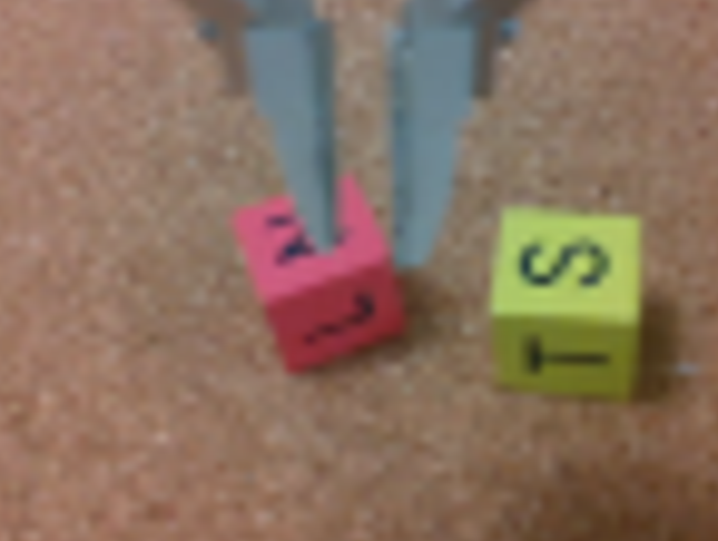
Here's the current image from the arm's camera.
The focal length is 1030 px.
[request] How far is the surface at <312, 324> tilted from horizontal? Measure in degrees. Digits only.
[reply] 90
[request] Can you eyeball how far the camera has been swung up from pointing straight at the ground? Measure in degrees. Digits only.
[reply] 38
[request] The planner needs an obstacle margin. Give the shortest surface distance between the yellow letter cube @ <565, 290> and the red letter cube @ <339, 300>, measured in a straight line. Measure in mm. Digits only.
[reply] 24
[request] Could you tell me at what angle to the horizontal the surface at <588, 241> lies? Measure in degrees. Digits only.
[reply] 4
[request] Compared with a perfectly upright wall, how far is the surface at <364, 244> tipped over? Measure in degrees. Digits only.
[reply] 88
